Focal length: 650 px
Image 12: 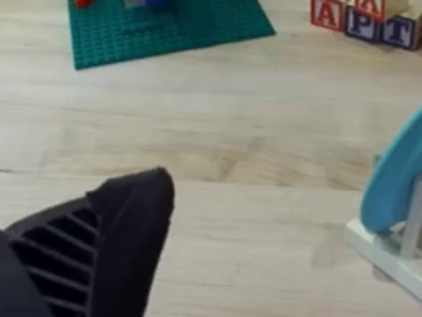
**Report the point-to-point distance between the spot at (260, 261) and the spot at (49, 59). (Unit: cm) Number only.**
26.7

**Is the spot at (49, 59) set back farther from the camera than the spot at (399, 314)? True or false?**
true

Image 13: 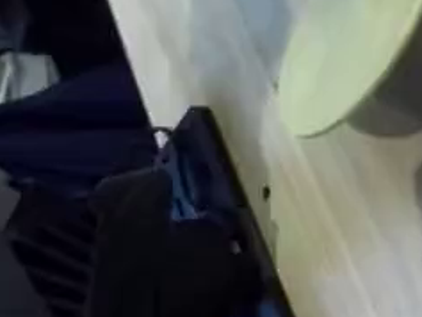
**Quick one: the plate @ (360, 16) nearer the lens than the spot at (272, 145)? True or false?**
true

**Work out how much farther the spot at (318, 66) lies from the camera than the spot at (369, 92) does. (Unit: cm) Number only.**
6.2

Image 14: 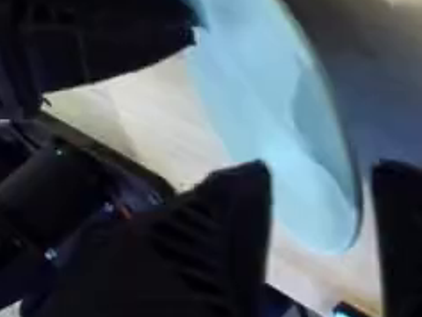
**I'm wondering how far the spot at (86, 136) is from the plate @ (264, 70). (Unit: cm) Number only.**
28.3

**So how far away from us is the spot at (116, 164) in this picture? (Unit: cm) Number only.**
44.6

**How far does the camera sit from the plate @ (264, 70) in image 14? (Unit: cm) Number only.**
21.0

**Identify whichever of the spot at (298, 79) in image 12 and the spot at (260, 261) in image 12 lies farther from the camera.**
spot at (298, 79) in image 12

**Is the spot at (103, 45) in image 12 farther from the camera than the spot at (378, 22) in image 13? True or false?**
true

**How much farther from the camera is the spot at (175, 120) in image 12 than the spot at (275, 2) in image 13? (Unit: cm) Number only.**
10.3

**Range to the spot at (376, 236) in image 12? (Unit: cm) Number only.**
34.6

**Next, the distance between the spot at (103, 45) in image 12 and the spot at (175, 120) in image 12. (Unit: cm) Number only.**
11.6

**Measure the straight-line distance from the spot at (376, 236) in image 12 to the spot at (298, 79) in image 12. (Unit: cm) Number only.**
17.4

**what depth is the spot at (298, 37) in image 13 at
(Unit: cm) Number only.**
32.0

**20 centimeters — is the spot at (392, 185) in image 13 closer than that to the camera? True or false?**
false

